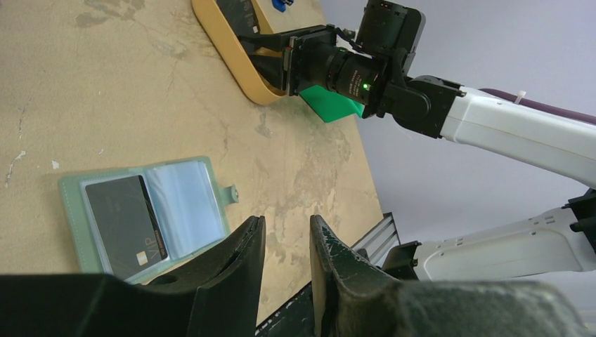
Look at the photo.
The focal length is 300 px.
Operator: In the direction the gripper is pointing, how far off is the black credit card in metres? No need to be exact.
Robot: 0.07 meters
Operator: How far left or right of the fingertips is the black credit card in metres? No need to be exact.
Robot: 0.15 meters to the left
